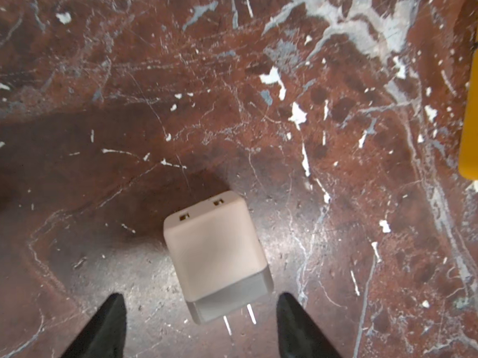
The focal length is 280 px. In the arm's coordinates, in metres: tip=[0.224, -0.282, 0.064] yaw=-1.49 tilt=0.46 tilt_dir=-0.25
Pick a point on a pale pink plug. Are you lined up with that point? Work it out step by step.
Pale pink plug: at (216, 254)
Going straight down, the gripper lands at: (190, 269)
Offset right in the picture: about 0.012 m
Offset up in the picture: about 0.006 m
Picture right, in the arm's axes = (cos(yaw), sin(yaw)) = (cos(-1.49), sin(-1.49)) = (0.081, -0.997)
Picture up, in the arm's axes = (-sin(yaw), cos(yaw)) = (0.997, 0.081)
Move = offset right * picture right + offset up * picture up = 0.012 * (0.081, -0.997) + 0.006 * (0.997, 0.081) = (0.007, -0.011) m
New position = tip + move = (0.224, -0.282) + (0.007, -0.011) = (0.231, -0.293) m
Distance to move = sqrt(0.007^2 + (-0.011)^2) = 0.013 m
Lined up (within 0.02 m)? 0.013 < 0.02, so yes
